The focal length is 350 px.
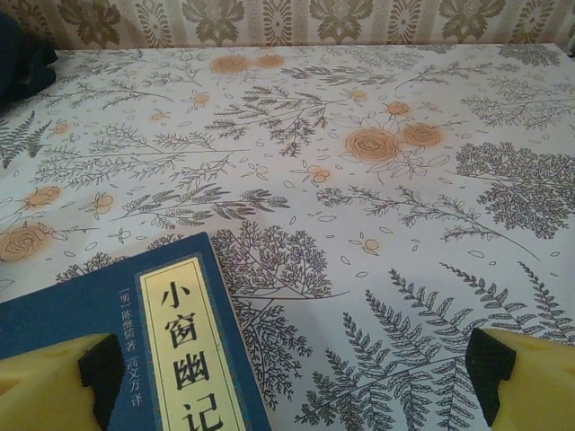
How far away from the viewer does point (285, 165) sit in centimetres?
25.2

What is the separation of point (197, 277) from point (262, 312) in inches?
1.48

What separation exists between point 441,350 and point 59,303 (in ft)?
0.613

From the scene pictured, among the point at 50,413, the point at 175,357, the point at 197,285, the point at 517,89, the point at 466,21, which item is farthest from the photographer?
the point at 466,21

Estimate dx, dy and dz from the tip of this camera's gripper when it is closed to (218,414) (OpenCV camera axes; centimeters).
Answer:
(-2.9, 4.3, 4.4)

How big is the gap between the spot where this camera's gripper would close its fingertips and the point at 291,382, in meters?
0.074

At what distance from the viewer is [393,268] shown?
193 millimetres

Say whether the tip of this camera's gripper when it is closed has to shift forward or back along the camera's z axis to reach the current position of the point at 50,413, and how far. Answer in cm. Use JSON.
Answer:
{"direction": "back", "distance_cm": 2.6}

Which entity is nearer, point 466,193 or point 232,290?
point 232,290

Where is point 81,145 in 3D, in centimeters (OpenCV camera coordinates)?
(-16.4, -5.5, 27.3)

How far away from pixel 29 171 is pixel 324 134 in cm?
22.2

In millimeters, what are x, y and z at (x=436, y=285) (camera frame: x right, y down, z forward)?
(78, 38, 186)

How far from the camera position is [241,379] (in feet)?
0.476

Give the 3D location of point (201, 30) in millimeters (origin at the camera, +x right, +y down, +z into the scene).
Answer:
(-103, -214, 404)

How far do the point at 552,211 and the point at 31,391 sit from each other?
0.264 m

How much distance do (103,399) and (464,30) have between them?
473 mm

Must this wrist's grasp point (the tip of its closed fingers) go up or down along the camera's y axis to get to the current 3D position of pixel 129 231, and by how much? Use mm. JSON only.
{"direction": "up", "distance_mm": 26}

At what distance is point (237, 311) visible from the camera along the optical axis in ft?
0.589

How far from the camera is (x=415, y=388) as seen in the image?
15.3 cm

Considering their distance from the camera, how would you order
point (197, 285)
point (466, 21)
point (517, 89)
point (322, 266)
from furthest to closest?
point (466, 21) > point (517, 89) > point (322, 266) > point (197, 285)

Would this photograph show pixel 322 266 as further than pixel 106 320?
Yes

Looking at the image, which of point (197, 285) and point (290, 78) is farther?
point (290, 78)

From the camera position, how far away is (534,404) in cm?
7.0

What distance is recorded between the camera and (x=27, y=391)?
6.3 cm

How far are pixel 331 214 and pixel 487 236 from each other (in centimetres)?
9.3

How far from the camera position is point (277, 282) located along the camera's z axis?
190mm

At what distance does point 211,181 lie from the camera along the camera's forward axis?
0.242 meters
